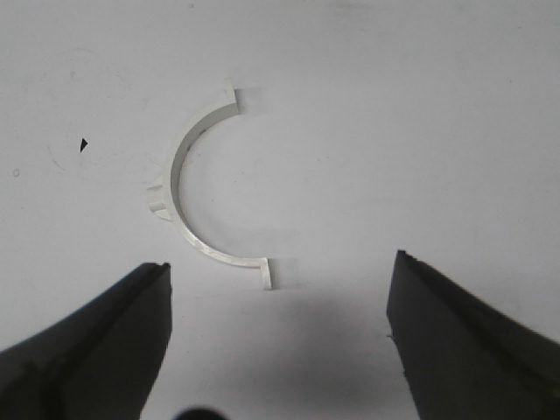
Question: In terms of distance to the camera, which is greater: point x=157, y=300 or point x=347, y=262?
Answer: point x=347, y=262

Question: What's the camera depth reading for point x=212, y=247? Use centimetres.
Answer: 30.3 cm

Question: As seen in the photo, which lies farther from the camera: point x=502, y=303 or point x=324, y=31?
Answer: point x=324, y=31

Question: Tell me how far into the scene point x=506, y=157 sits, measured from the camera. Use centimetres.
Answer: 31.5 cm

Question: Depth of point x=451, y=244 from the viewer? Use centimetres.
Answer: 30.2 cm

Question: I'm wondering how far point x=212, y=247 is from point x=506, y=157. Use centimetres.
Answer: 22.2 cm

